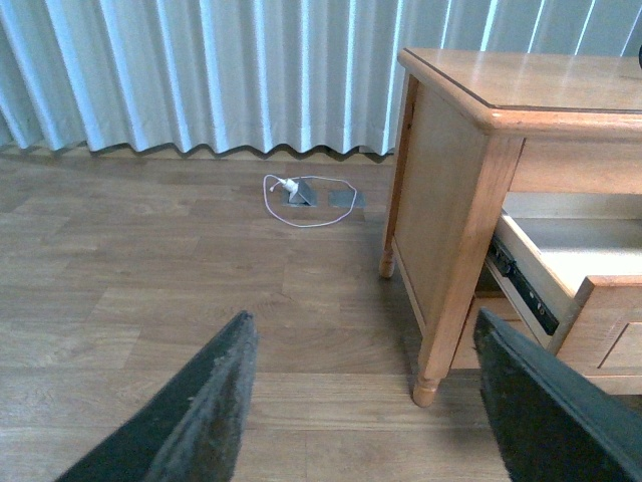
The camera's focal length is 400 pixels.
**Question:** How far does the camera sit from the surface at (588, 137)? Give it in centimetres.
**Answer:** approximately 39.5 cm

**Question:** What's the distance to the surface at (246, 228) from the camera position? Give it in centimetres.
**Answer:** approximately 115.7 cm

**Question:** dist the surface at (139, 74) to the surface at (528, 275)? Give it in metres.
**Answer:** approximately 1.460 m

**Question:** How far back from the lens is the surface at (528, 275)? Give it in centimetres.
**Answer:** approximately 41.6 cm

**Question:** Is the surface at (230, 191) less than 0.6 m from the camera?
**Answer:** nope

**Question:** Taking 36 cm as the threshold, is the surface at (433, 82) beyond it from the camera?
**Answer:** yep

